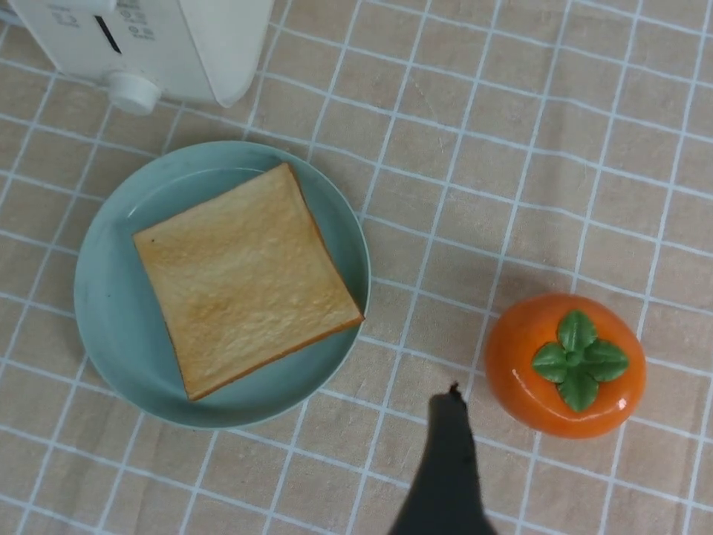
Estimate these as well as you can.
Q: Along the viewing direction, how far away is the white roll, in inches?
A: white roll not visible
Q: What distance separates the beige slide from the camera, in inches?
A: not in this picture
